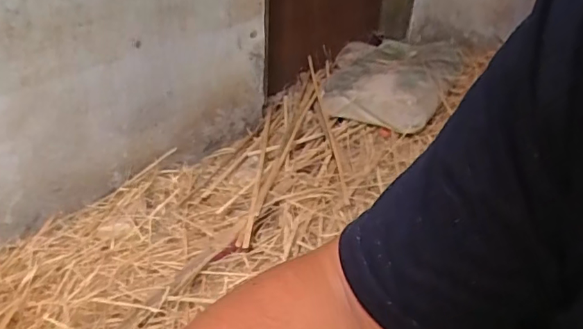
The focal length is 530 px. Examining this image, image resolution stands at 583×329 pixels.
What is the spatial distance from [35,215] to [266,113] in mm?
642

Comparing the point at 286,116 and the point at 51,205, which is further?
the point at 286,116

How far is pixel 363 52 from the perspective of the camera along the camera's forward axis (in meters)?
1.708

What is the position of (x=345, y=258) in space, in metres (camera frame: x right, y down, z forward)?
(0.032, 0.056, 0.320)

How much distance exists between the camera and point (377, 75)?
1546 millimetres

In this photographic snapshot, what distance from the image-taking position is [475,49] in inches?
70.59

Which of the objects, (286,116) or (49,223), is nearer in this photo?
(49,223)

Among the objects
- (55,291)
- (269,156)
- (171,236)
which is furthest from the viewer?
(269,156)

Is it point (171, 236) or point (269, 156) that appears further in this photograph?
point (269, 156)

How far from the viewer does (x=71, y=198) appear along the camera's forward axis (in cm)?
107.5

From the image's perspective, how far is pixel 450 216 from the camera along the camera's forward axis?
27.1cm

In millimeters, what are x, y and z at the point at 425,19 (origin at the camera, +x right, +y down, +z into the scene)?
(449, -488, 1785)

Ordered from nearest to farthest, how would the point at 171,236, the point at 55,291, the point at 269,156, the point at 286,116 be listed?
the point at 55,291, the point at 171,236, the point at 269,156, the point at 286,116

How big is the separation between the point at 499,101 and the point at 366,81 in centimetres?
128.1

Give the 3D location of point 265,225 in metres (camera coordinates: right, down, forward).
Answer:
(-0.053, 0.124, 1.081)

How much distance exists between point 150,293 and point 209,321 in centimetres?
63.9

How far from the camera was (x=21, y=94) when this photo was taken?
83.3 centimetres

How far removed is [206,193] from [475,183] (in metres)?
0.967

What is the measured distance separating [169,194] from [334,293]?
90.6 cm

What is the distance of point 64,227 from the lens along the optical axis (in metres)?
1.032

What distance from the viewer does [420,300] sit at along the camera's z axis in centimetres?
28.7

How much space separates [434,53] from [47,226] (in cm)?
125.2

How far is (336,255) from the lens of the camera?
32.4 centimetres
